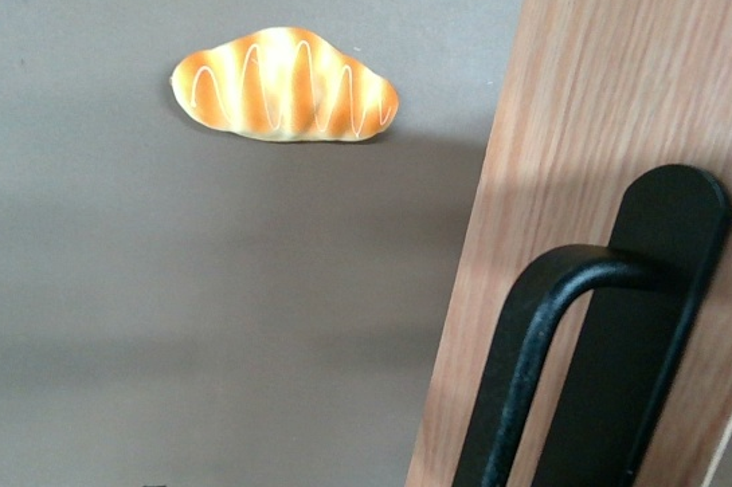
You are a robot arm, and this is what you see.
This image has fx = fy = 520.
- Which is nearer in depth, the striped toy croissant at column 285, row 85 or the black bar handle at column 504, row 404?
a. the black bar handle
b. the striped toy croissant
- a.
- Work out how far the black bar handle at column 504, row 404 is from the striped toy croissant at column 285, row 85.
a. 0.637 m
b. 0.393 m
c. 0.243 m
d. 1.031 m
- c.
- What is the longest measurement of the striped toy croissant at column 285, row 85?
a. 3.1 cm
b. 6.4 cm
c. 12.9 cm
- c.
